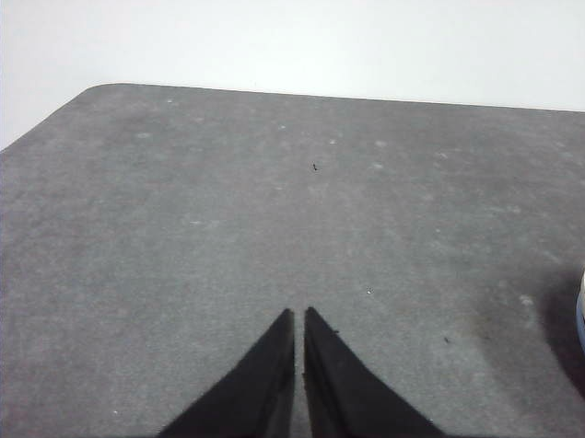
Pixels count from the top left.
**Is the point at [251, 422] in front of the point at [330, 312], as seen from the camera?**
Yep.

**Guess how far the point at [369, 213] is from the lens. Tell me briefly.**
Roughly 40.8 centimetres.

**Camera-to-point at [152, 121] range? Tell me briefly.**
Approximately 57.3 centimetres.

**Give the depth of the point at [139, 387] relative to the camera. Answer in a sentence.**
That's 23.7 centimetres.

**From the camera, how far is the point at [308, 227]? Tell me briefly.**
38.1 centimetres, roughly.

**Less than 70 centimetres from the camera: is that where the point at [174, 297] is?**
Yep.

